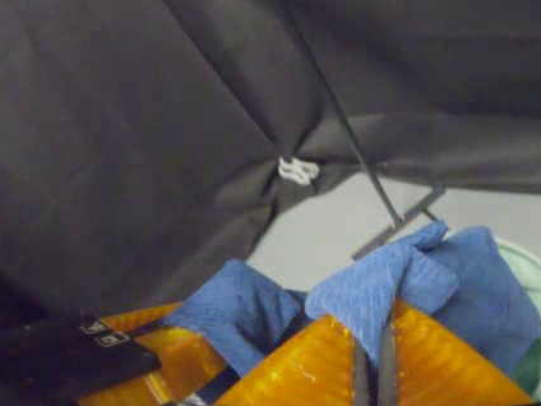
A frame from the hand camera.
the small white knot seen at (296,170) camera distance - 1.320 metres
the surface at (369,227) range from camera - 1.138 metres
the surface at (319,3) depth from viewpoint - 0.602 metres
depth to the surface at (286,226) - 1.268 metres
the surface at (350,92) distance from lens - 0.793 metres
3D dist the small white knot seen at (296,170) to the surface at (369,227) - 0.334 metres
